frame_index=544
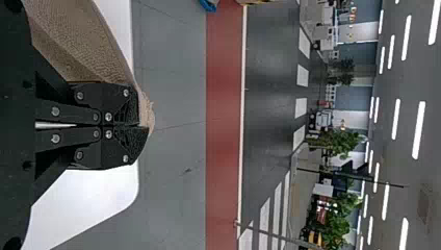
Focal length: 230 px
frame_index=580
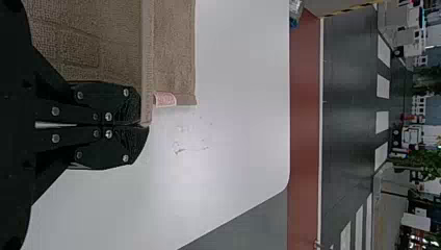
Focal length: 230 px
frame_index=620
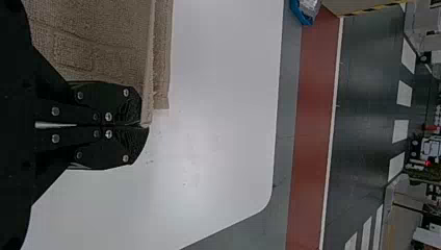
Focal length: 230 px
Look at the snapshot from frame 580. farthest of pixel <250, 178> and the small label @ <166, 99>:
pixel <250, 178>
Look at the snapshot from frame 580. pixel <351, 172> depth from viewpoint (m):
4.08
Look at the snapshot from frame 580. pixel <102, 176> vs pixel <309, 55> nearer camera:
pixel <102, 176>
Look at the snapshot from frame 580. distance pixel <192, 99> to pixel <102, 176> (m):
0.15
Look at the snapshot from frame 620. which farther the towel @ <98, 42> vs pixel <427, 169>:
pixel <427, 169>
